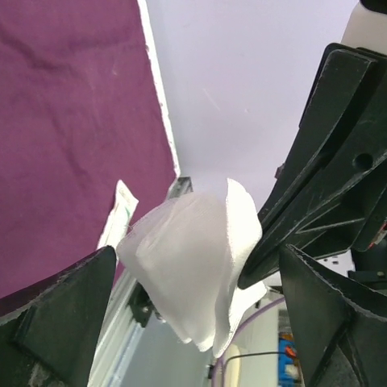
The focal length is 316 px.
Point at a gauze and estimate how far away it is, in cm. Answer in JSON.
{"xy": [193, 267], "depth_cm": 13.3}
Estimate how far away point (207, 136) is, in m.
0.74
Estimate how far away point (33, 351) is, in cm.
7.6
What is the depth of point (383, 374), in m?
0.06
